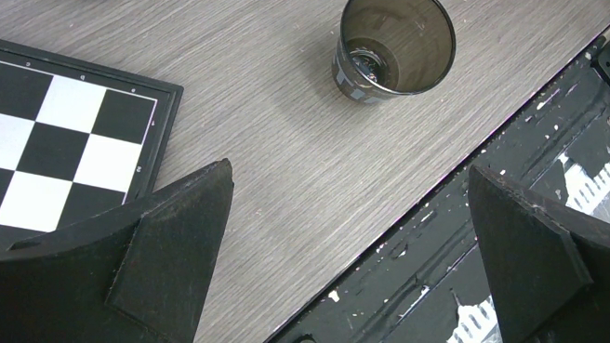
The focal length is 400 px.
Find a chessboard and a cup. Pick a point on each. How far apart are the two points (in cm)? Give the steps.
Chessboard: pixel (67, 119), depth ≈ 28.4 cm
Cup: pixel (392, 61), depth ≈ 36.6 cm
Difference across the image ≈ 24.6 cm
Depth difference = 36.6 − 28.4 = 8.2 cm
Total distance = √(difference across the image² + depth difference²) = √(24.6² + 8.2²) = 25.9 cm
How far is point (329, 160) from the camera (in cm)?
35.3
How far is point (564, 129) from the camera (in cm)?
42.8
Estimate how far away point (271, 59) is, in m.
0.354
